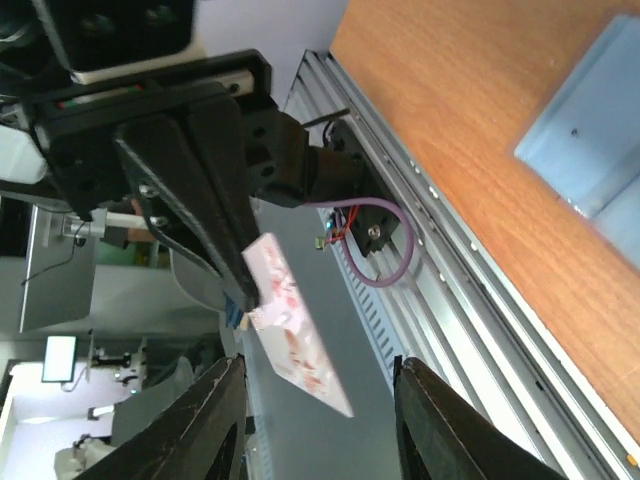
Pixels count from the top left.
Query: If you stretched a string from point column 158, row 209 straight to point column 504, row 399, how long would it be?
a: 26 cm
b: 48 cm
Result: a: 26 cm
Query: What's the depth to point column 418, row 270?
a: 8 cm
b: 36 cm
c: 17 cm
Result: b: 36 cm
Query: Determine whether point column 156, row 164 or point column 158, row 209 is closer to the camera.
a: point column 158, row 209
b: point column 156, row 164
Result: b: point column 156, row 164
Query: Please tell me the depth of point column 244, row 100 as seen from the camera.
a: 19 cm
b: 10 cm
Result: a: 19 cm
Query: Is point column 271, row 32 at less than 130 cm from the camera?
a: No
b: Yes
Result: b: Yes
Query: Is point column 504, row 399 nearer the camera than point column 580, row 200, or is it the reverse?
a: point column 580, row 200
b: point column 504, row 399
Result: a: point column 580, row 200
